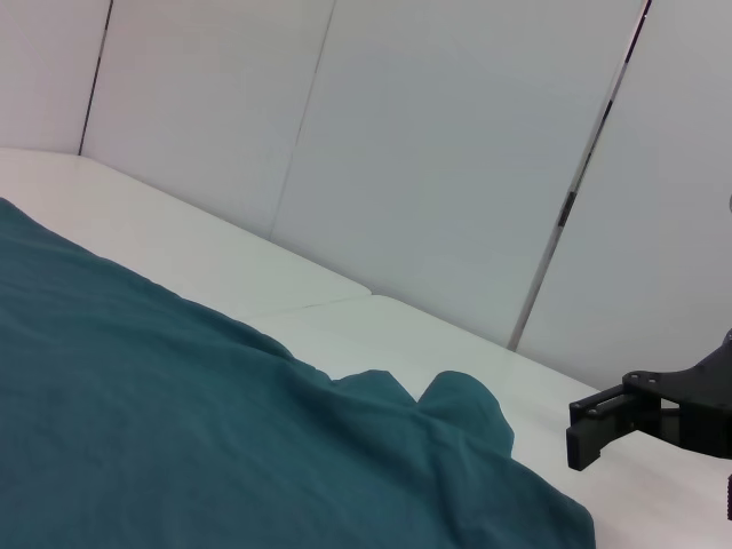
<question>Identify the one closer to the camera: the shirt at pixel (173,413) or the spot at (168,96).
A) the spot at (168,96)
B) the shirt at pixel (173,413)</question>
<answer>B</answer>
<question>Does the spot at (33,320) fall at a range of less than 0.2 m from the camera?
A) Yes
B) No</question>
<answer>B</answer>
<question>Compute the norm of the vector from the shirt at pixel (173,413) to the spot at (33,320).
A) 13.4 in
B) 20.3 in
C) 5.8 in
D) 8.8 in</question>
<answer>C</answer>
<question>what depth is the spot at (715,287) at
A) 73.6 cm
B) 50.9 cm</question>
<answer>A</answer>
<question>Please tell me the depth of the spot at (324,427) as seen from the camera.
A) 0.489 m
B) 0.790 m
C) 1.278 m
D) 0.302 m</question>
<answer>A</answer>
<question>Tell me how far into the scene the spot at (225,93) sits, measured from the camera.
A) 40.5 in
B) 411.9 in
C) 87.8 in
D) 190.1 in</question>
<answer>A</answer>
